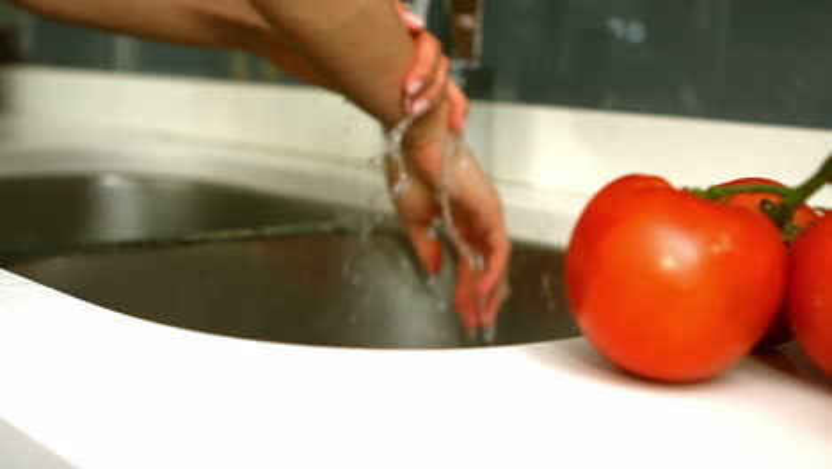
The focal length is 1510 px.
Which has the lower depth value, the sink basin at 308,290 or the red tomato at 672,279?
red tomato
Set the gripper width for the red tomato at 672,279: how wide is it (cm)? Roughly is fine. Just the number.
8
